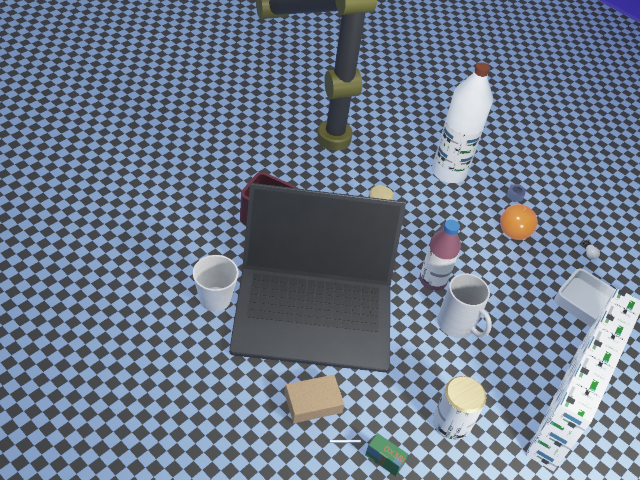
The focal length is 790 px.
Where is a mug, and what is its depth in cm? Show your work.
Location: (461, 314)
Opposite edges: (464, 274), (464, 337)
Apparent span = 337 - 274 = 63 px
Physical span: about 12.8 cm
Depth = focal length * physical span / apparent span = 790 * 12.8 / 63 = 160.5 cm
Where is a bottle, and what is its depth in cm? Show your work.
Location: (463, 126)
Opposite edges: (447, 116), (483, 128)
Apparent span = sqrt((483 - 447)^2 + (128 - 116)^2) = 38 px
Physical span: about 8.6 cm
Depth = focal length * physical span / apparent span = 790 * 8.6 / 38 = 178.8 cm
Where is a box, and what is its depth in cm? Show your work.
Location: (386, 454)
Opposite edges: (369, 443), (402, 465)
Apparent span = sqrt((402 - 369)^2 + (465 - 443)^2) = 40 px
Physical span: about 6.8 cm
Depth = focal length * physical span / apparent span = 790 * 6.8 / 40 = 134.3 cm
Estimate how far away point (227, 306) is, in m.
1.597
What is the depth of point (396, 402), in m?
1.496
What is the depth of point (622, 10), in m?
2.491
